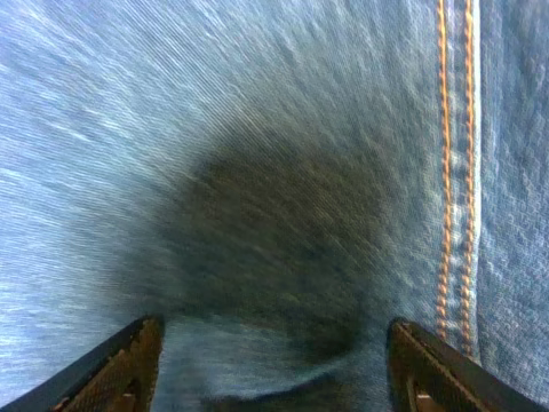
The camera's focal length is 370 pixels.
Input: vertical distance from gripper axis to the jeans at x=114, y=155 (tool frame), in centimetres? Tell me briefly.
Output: Estimate: 4 centimeters up.
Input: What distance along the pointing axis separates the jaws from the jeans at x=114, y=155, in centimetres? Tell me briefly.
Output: The jeans at x=114, y=155: 2 centimeters.
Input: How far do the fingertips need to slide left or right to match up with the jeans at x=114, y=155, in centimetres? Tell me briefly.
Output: 4 centimeters left to line up with the jeans at x=114, y=155.
